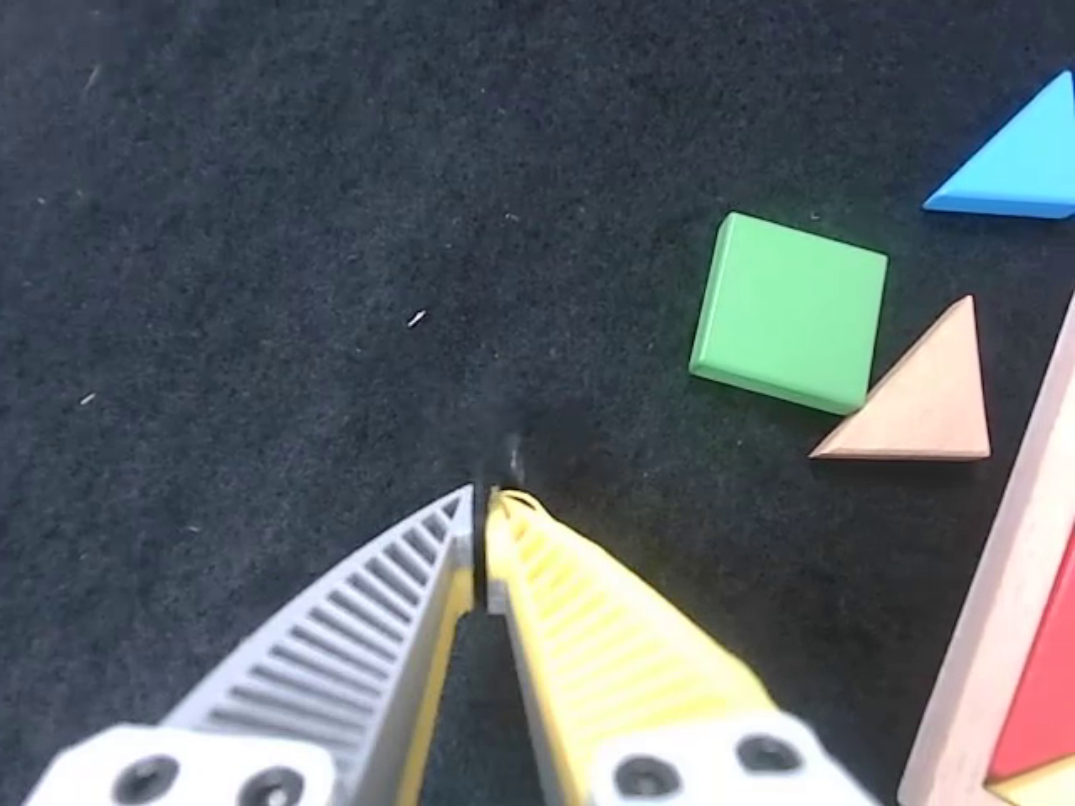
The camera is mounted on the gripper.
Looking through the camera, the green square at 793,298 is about six inches away.
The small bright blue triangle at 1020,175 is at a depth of seven inches.
